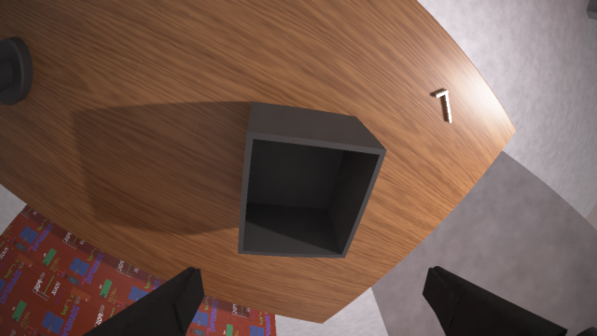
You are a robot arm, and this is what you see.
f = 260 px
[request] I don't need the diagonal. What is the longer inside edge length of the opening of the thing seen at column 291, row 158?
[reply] 11.7 centimetres
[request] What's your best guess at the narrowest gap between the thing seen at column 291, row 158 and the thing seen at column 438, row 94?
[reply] 10.2 centimetres
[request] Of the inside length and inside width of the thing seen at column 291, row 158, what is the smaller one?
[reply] 10.2 centimetres
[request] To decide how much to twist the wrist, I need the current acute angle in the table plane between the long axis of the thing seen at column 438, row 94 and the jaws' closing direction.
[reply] 65 degrees
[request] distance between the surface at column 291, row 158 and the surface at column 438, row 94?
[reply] 18.8 centimetres
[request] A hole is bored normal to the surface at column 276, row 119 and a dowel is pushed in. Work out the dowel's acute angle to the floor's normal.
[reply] 90 degrees
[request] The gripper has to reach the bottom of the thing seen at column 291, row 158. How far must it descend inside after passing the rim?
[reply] 7.9 centimetres
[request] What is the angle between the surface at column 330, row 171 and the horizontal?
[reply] 0 degrees
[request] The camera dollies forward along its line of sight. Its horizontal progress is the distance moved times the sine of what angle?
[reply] 30 degrees
